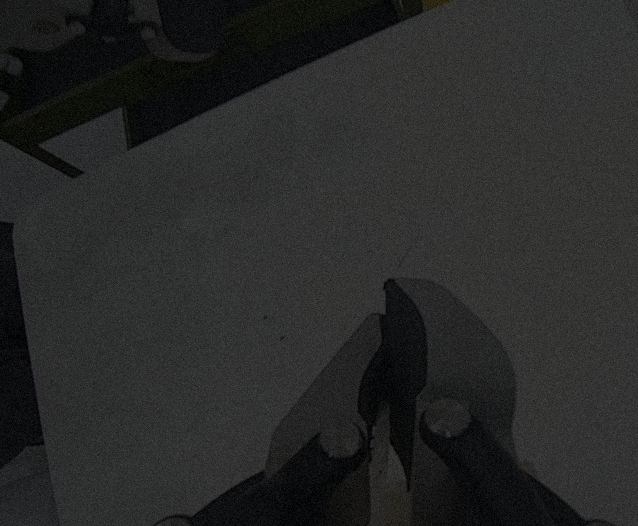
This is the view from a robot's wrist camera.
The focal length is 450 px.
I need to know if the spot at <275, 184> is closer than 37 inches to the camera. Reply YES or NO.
YES

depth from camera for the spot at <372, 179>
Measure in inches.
The spot at <372, 179> lies at roughly 14.6 inches from the camera.

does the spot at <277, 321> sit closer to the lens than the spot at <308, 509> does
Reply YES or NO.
NO

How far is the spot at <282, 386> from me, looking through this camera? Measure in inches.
From the viewpoint of this photo, the spot at <282, 386> is 14.1 inches away.

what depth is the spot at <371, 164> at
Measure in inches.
Relative to the camera, the spot at <371, 164> sits at a depth of 14.7 inches.

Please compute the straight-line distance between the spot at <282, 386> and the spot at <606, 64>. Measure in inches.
The spot at <282, 386> and the spot at <606, 64> are 14.1 inches apart.

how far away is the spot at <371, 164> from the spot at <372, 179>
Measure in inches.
The segment joining the spot at <372, 179> and the spot at <371, 164> has a length of 0.5 inches.

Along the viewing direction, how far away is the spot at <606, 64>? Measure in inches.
In this image, the depth of the spot at <606, 64> is roughly 12.6 inches.

